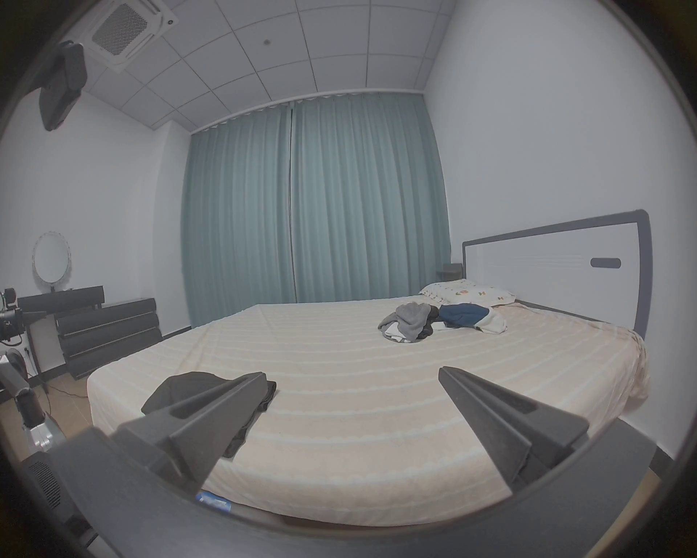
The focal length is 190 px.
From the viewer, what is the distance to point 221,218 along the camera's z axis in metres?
1.95

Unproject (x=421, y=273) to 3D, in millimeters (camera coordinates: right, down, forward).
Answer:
(787, -64, 1947)

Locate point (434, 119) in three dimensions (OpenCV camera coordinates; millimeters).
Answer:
(1007, -1876, 1673)

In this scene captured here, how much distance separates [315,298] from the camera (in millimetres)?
1954

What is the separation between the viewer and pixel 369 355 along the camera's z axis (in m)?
0.60

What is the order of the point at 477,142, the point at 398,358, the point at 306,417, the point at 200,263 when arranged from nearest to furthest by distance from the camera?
the point at 306,417
the point at 398,358
the point at 477,142
the point at 200,263

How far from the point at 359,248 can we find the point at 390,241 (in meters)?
0.33

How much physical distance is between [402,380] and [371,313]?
724mm

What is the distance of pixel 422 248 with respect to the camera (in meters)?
1.91

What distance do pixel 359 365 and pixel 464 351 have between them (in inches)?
13.84

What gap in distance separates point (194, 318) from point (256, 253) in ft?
4.44

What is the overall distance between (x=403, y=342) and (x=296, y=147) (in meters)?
2.25

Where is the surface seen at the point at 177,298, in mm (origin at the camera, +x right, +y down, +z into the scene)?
(-2211, 242, 1898)

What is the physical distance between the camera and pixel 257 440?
259mm

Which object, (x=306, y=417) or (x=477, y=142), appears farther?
(x=477, y=142)

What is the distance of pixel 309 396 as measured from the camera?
0.40m

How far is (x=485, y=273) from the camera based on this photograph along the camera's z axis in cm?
126.5

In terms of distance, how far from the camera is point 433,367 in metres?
0.48

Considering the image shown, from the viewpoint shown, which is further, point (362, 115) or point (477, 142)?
point (362, 115)

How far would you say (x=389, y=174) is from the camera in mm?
1836

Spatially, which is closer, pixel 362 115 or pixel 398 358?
pixel 398 358

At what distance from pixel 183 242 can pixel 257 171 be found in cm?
138.7

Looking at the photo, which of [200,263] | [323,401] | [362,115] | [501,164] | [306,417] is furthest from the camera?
[200,263]
